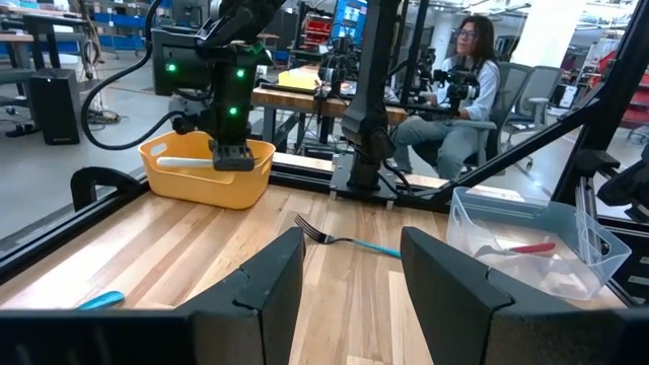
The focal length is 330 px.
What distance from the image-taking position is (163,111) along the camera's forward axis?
13.876ft

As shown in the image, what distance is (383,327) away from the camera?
0.350m

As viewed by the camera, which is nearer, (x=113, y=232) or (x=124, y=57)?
(x=113, y=232)

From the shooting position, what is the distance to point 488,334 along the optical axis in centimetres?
6.1

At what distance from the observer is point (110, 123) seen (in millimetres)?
3550

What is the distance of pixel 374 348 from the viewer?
32.6 cm

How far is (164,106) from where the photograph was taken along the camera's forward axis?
4384 millimetres

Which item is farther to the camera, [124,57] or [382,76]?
[124,57]

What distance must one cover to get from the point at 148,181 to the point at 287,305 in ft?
1.847

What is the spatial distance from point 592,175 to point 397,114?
43.76 inches

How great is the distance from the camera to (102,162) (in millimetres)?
2719

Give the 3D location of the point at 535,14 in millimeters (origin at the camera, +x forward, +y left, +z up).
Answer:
(4258, -2742, 2238)

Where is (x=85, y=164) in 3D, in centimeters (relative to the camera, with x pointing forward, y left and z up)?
(264.1, 195.6, 16.8)

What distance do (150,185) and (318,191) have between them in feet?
0.963

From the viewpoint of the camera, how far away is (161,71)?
1.304ft

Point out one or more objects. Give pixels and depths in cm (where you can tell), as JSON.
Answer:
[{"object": "red fork", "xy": [520, 249]}, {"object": "table", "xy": [355, 284], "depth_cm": 41.0}, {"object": "bin", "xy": [208, 189], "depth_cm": 52.0}]

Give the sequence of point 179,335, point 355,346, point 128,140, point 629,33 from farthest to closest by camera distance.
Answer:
point 128,140 → point 629,33 → point 355,346 → point 179,335

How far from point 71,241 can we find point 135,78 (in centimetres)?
613.1
